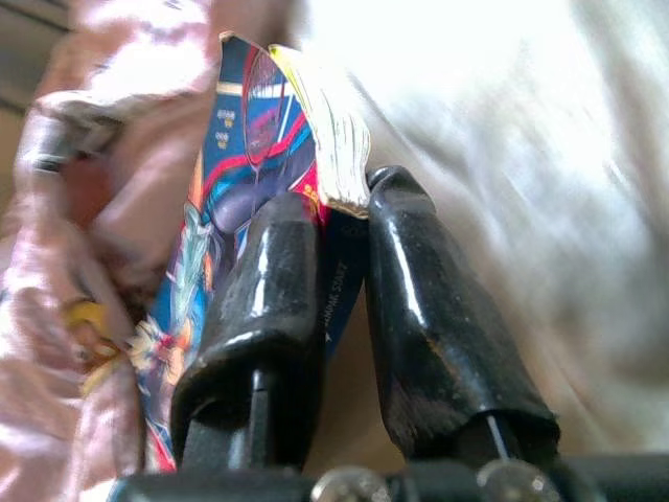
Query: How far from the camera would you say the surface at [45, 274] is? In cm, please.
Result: 26.8 centimetres
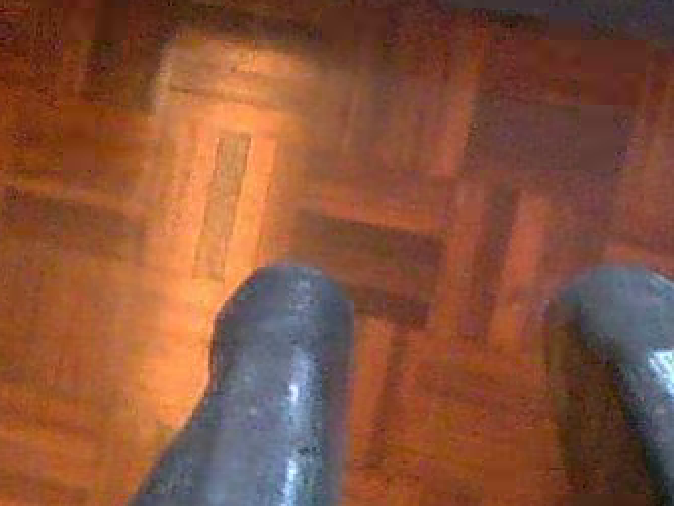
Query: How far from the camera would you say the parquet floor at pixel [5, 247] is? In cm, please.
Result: 73.0 centimetres
